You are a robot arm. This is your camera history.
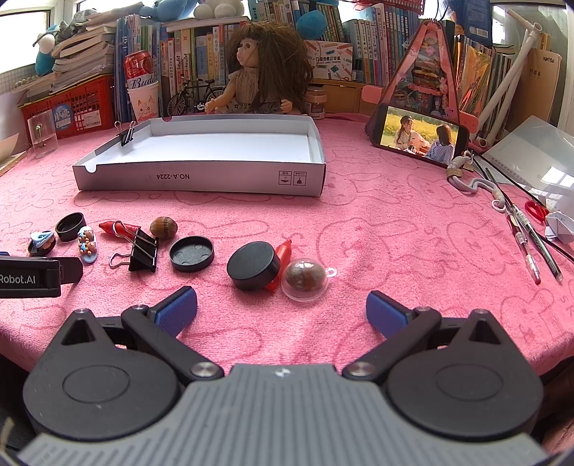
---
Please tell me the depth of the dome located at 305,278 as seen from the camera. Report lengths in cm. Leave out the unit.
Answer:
16.1
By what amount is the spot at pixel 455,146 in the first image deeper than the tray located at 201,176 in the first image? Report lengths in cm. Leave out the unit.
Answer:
10.6
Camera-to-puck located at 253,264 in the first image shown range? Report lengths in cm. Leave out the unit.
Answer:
16.4
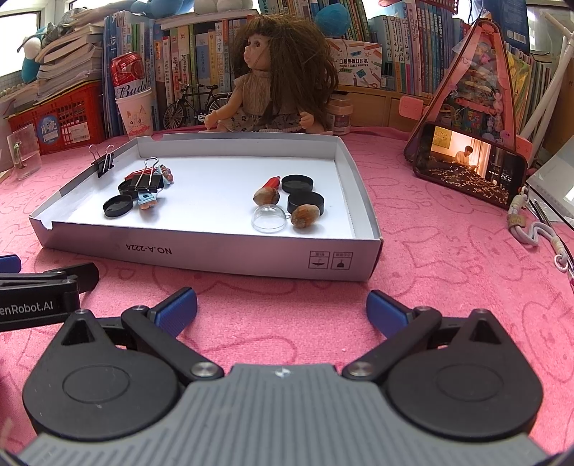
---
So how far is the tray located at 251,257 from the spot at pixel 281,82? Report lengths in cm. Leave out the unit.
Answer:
32.0
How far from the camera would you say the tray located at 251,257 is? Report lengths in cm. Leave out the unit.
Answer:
16.4
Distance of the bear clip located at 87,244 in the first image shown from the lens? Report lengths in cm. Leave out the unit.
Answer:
17.5
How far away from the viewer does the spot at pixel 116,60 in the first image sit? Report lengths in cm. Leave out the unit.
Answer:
48.5
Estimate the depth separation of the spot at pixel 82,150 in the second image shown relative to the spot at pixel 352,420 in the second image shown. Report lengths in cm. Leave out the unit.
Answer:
41.7
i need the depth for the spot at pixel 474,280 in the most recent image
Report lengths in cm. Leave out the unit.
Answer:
17.1
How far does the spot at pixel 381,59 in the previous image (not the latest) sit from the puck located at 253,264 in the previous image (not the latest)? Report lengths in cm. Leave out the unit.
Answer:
63.3
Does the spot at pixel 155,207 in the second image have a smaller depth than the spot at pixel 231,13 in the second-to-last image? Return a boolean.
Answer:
true
